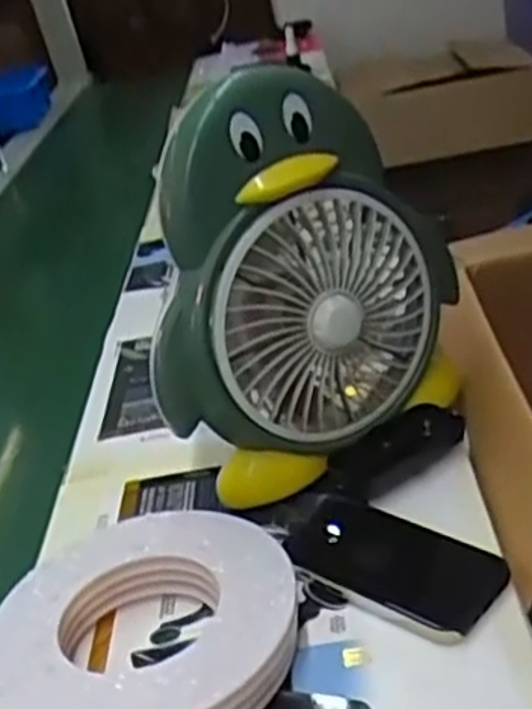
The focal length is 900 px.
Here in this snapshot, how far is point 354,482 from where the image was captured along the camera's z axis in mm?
679

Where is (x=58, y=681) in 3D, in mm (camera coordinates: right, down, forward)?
(-121, 190, 517)

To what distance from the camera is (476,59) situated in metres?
2.481

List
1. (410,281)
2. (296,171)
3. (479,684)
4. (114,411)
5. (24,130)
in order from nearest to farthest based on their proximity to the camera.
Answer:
(479,684) < (296,171) < (410,281) < (114,411) < (24,130)

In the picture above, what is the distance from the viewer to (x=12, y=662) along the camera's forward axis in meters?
0.532

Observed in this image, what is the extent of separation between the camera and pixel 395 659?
20.65 inches

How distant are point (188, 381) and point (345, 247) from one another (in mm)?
175

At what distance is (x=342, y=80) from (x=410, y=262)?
1668 millimetres

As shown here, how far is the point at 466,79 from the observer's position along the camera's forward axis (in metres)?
2.384

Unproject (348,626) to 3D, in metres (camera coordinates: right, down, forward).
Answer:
(0.052, 0.173, 0.560)

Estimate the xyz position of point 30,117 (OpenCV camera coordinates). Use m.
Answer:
(-0.548, -0.552, 2.216)

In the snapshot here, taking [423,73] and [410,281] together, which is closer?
[410,281]

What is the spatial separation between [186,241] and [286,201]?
0.252 feet

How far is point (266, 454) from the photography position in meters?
0.689

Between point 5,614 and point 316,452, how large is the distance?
0.827ft

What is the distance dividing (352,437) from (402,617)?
0.184 m

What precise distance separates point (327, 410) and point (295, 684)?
0.966 ft

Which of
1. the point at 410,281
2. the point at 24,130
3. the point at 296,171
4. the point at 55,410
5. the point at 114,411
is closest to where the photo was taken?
the point at 296,171

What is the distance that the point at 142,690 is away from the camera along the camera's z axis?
21.26 inches

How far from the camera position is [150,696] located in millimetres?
536

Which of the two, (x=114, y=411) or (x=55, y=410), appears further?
(x=55, y=410)

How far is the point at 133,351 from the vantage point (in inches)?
38.45

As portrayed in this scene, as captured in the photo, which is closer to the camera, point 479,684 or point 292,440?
point 479,684
